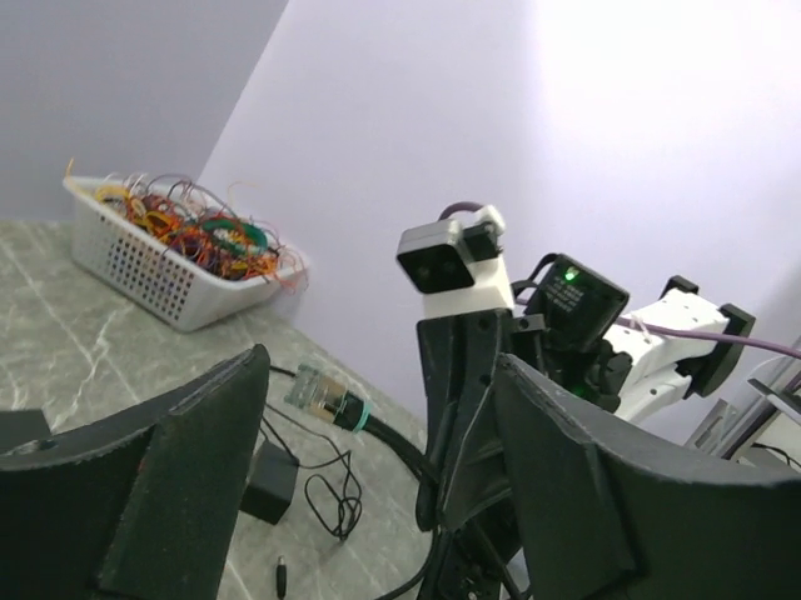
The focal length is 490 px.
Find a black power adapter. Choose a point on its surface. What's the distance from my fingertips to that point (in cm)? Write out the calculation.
Where the fingertips would meet: pixel (379, 361), depth ≈ 14.9 cm
Black power adapter: pixel (273, 469), depth ≈ 47.3 cm
Ahead = object depth - fingertip depth = 47.3 - 14.9 = 32.4 cm
Right of the fingertips ≈ -11.6 cm
Down from the fingertips ≈ 14.4 cm
Total distance = √(ahead² + right² + down²) = √(32.4² + (-11.6)² + 14.4²) = 37.3 cm
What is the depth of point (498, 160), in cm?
80.2
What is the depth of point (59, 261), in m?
0.634
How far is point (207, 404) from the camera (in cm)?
10.2
